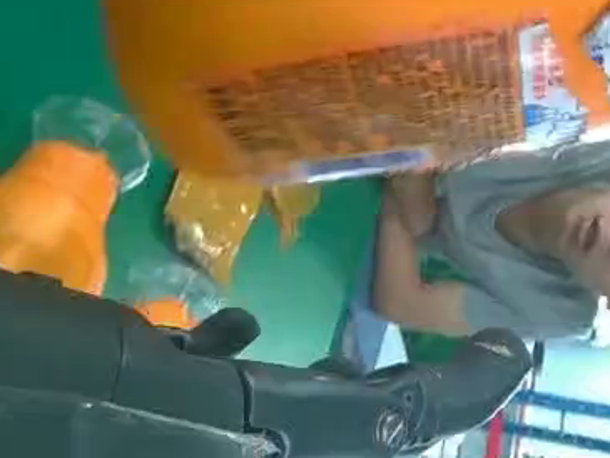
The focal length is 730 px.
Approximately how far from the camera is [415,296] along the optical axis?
105.7 cm

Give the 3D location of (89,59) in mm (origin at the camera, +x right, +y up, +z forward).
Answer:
(-123, 98, 416)

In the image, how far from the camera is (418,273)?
1.05 m

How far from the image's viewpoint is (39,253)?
0.31m

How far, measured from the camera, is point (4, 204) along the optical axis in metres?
0.32

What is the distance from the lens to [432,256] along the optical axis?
104.5 cm

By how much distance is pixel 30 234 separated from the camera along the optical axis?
31.3 centimetres

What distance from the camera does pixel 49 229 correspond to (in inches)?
12.53

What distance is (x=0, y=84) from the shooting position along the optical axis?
356 millimetres

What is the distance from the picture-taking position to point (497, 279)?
38.24 inches
